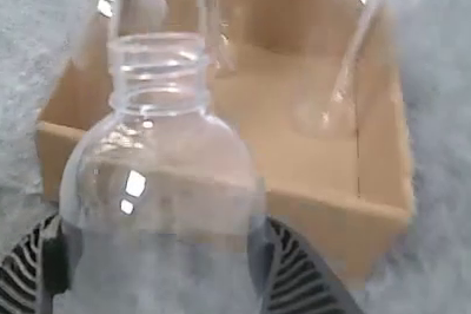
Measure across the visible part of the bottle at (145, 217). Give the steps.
True span ~ 4.5 cm
Opposite edges: (62, 217), (263, 217)
Apparent span = 263 - 62 = 201 px
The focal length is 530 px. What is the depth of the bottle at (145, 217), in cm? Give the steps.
Distance from the camera = focal length * true span / apparent span = 530 * 4.5 / 201 = 11.9 cm
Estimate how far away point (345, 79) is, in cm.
31.6
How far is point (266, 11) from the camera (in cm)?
31.7
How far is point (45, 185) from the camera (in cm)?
25.1
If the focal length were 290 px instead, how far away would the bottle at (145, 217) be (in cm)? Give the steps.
Distance from the camera = focal length * true span / apparent span = 290 * 4.5 / 201 = 6.5 cm
